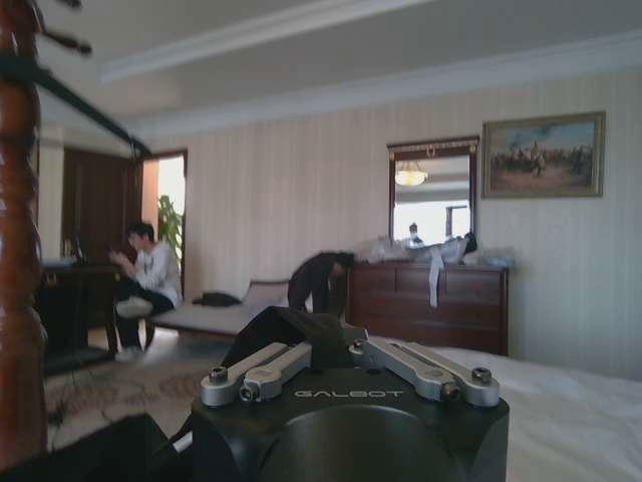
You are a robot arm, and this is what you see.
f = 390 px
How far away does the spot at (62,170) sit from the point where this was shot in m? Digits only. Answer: 4.22
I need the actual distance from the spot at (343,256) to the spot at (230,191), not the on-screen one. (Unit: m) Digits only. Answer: 1.80
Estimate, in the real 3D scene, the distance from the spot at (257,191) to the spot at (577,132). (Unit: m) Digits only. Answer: 2.83
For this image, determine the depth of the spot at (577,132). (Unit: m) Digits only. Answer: 2.86
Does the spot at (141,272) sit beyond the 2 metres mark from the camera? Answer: Yes
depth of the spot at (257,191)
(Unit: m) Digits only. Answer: 4.09
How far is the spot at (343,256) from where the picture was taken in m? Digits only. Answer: 3.01
